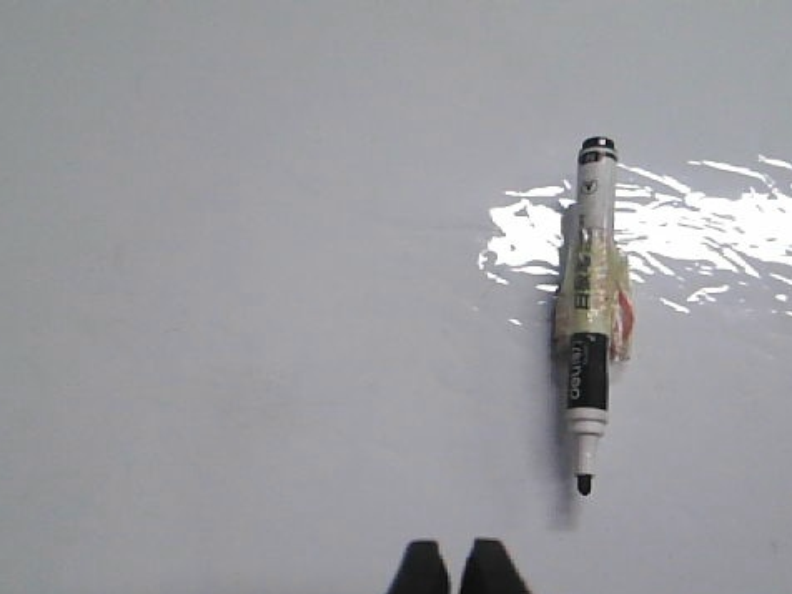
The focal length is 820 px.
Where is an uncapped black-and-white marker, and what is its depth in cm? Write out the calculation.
Pixel: (586, 325)
Edge pixels: (581, 493), (592, 137)
Span in pixels = sqrt((592 - 581)^2 + (493 - 137)^2) = 356 px
Actual span ≈ 13.5 cm
Depth = focal length * actual span / span in pixels = 820 * 13.5 / 356 = 31.1 cm
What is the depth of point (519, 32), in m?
0.365
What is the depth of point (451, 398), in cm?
31.0
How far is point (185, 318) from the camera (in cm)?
31.7
